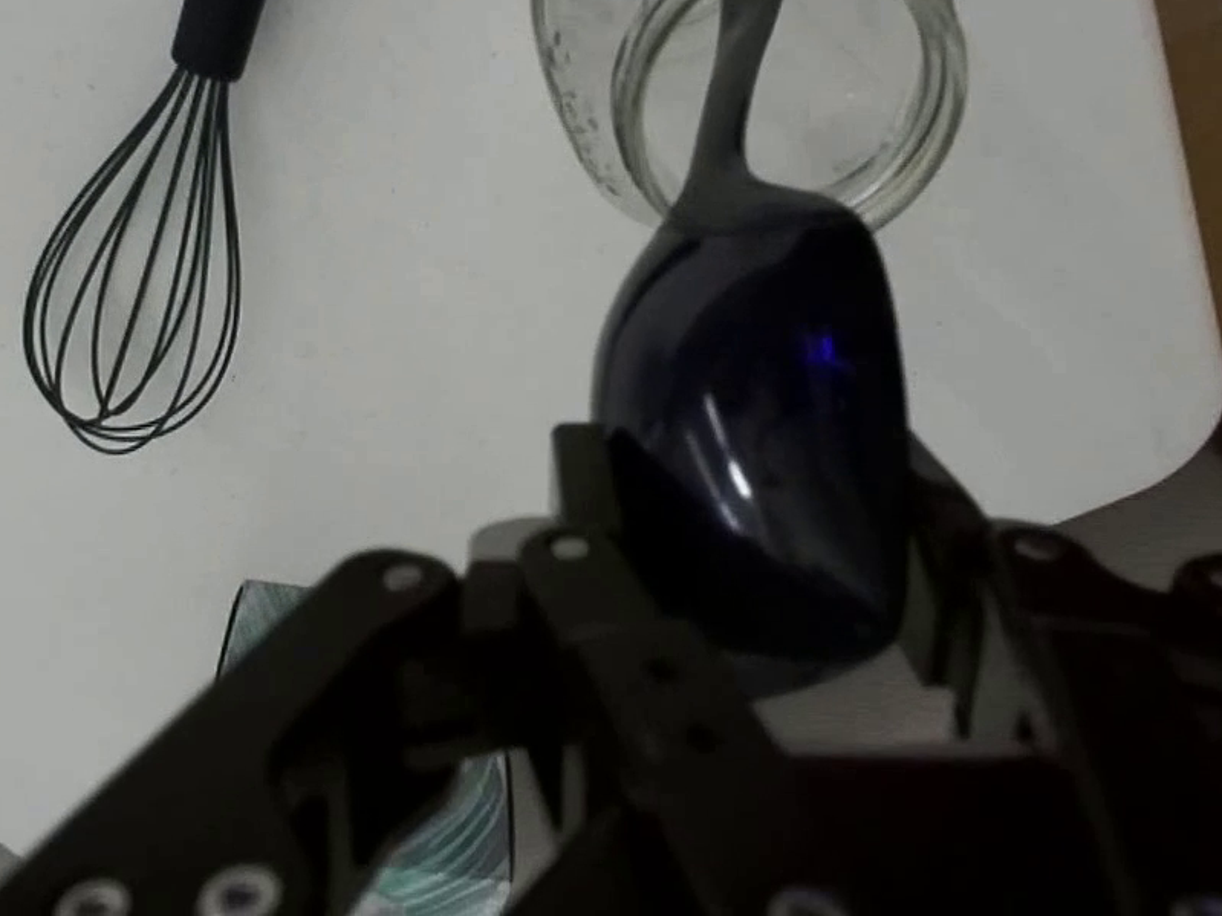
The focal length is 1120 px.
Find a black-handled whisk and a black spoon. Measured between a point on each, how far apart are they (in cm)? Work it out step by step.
Black-handled whisk: pixel (127, 355), depth ~ 42.2 cm
Black spoon: pixel (745, 370), depth ~ 14.5 cm
Offset across the image ~ 18.1 cm
Depth offset = 42.2 - 14.5 = 27.7 cm
Distance = sqrt(offset across the image**2 + depth offset**2) = sqrt(18.1**2 + 27.7**2) = 33.1 cm
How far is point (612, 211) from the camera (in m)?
0.399
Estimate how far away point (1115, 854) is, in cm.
7.5
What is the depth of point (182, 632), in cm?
50.8
